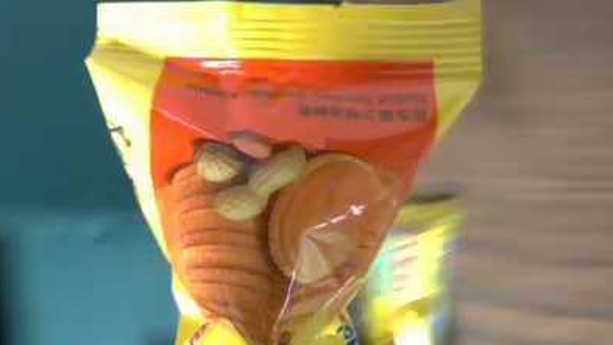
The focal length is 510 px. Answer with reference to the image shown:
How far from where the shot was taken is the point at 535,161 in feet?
0.817

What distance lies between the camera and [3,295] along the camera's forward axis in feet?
0.915

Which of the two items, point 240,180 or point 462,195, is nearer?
point 240,180

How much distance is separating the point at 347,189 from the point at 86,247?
23.1 cm

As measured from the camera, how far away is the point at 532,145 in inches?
9.79

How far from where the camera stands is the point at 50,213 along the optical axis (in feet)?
0.618

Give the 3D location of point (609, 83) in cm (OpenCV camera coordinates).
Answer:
(13.7, -4.0, 24.4)

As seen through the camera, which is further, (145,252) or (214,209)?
(145,252)

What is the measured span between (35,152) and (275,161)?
0.157 meters

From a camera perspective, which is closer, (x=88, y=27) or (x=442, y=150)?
(x=88, y=27)

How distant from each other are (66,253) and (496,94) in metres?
0.240

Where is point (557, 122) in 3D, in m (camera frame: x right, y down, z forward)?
(0.116, -0.023, 0.247)

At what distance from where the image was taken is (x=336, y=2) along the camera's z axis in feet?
0.826

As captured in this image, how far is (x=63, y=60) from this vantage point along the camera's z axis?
0.215 meters

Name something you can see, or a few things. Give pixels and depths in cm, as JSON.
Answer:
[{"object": "held packet", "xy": [284, 192], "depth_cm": 8.2}]

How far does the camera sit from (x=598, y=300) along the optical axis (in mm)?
251

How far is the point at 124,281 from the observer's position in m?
0.272

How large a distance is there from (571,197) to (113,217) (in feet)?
0.681
